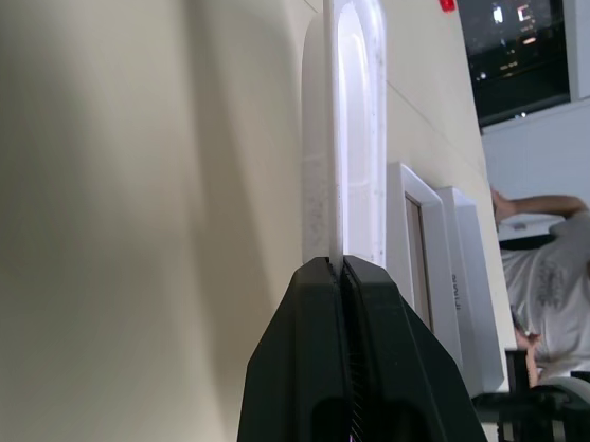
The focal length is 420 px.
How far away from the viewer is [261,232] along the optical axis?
189mm

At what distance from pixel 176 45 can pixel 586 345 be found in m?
1.203

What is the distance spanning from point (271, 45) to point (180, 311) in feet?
0.509

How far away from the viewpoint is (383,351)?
0.063m

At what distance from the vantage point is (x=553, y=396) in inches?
9.95

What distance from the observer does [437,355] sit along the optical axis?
66 mm

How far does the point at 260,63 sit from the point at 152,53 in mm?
70

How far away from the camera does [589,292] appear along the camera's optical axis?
102.9 centimetres

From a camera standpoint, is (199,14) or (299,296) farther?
(199,14)

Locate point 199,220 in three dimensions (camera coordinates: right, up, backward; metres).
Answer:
(-0.036, 0.000, -0.160)

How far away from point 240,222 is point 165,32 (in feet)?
0.268

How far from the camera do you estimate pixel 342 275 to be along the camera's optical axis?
0.291 feet

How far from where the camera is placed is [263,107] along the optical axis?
0.691 ft

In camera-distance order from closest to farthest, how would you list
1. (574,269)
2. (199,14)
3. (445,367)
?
(445,367) → (199,14) → (574,269)

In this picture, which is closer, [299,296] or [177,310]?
[299,296]

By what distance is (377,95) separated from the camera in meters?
0.155

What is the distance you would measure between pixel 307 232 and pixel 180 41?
109 millimetres

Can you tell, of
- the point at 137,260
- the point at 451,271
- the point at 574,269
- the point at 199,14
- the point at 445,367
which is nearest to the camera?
the point at 445,367

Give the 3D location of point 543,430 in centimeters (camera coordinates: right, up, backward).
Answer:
(14.9, -12.6, -24.2)

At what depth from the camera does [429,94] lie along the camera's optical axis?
504 millimetres

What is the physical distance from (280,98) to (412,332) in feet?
0.588

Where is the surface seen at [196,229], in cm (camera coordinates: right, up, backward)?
(-3.7, -0.3, -15.8)

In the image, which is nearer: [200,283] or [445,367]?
[445,367]
